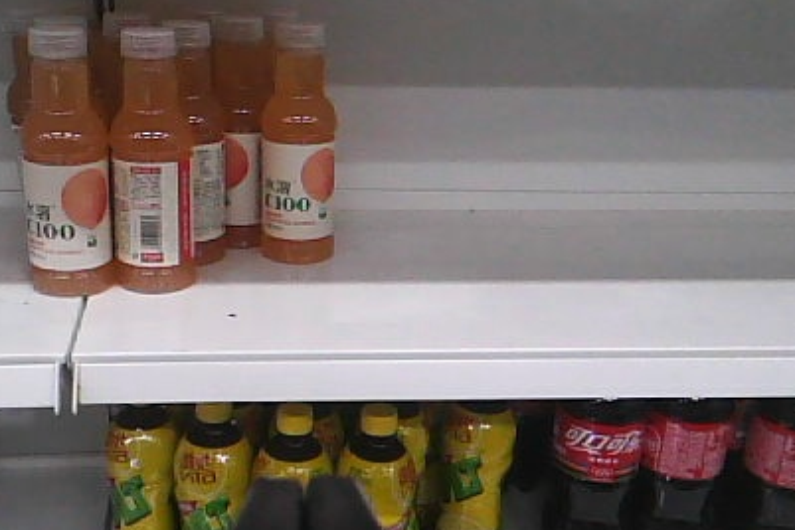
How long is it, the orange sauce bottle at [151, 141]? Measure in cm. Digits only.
19.6

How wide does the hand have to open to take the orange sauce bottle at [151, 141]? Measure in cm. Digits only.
5.5

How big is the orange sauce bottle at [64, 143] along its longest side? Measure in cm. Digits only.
20.1

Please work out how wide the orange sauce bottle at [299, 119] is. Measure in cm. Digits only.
5.7

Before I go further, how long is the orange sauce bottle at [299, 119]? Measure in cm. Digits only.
19.7

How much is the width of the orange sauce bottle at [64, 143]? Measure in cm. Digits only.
5.9

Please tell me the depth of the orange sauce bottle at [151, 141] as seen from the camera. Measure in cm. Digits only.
72.1

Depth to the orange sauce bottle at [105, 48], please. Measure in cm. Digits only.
73.8

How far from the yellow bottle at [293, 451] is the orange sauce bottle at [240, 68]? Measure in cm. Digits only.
32.0

